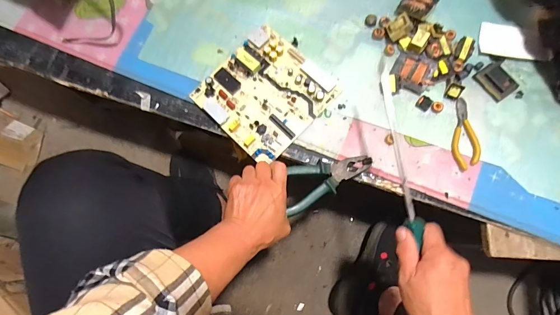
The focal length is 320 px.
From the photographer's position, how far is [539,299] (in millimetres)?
704

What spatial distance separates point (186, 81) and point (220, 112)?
8.5 centimetres

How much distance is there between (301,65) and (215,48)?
15.4 cm

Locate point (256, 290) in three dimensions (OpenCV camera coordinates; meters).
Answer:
(-0.053, 0.304, 0.733)

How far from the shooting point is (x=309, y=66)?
534 millimetres

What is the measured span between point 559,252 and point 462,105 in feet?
0.827

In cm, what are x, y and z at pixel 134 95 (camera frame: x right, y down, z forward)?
(-25.2, -10.7, 55.1)

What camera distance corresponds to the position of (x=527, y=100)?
0.507m

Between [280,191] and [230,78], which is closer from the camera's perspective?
[280,191]

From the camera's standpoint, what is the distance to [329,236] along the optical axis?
0.759 m

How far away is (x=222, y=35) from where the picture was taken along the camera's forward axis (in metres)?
0.563

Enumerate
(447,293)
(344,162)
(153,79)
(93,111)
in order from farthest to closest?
(93,111), (153,79), (344,162), (447,293)

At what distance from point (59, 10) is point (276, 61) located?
1.333ft

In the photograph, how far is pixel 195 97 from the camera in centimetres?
53.6

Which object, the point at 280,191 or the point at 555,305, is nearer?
the point at 280,191

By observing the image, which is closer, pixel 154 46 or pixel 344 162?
pixel 344 162

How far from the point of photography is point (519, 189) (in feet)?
1.561

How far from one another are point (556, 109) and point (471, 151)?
154mm

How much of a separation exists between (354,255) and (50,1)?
2.610 feet

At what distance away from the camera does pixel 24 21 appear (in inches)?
23.15

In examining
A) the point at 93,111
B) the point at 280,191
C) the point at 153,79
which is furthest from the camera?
the point at 93,111

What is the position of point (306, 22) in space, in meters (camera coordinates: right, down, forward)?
(0.047, -0.238, 0.564)

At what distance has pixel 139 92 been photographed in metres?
0.551
